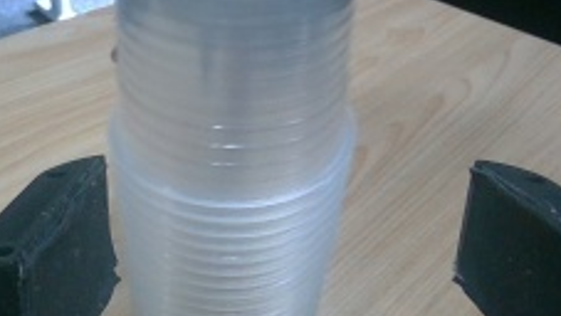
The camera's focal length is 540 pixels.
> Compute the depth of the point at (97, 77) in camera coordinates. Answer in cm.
34.1
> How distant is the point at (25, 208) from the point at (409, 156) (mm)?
252
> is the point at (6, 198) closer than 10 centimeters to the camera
No.
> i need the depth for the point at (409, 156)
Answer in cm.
30.4
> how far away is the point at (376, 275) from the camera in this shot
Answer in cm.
23.5
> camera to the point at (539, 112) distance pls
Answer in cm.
35.3
